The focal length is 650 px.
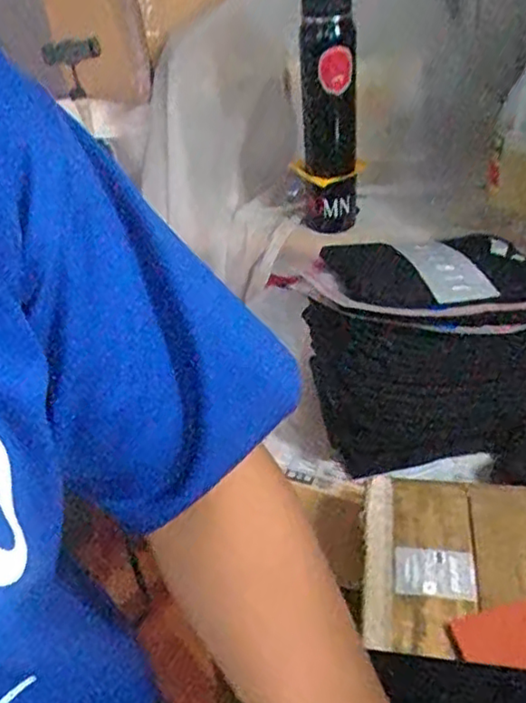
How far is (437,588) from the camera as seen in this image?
2.082 feet

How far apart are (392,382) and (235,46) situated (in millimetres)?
611

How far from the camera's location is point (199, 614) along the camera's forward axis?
360 millimetres

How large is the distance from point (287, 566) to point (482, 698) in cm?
18.2

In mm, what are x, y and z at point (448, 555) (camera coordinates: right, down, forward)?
(186, 204, 657)

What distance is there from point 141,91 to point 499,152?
2.182 ft

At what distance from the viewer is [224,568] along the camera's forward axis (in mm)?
349

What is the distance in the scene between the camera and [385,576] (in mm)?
649

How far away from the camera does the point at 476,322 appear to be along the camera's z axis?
0.754m

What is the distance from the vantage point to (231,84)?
3.530 ft

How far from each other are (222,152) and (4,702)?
3.355 ft

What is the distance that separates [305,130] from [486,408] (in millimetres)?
524

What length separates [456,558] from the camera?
2.143 feet

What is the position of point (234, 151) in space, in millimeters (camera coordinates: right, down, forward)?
(-50, -353, 1138)

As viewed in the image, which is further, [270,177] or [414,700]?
[270,177]

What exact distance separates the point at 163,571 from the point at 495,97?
0.847m

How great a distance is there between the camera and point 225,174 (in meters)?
1.164

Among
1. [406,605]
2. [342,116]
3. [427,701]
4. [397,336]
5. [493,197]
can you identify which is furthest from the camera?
[493,197]

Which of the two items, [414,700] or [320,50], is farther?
[320,50]

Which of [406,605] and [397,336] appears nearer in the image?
[406,605]

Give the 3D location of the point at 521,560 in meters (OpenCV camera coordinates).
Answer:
(0.256, 0.207, 0.652)

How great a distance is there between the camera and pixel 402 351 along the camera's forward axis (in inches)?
29.95

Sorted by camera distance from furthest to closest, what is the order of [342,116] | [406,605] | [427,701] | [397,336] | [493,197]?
1. [493,197]
2. [342,116]
3. [397,336]
4. [406,605]
5. [427,701]
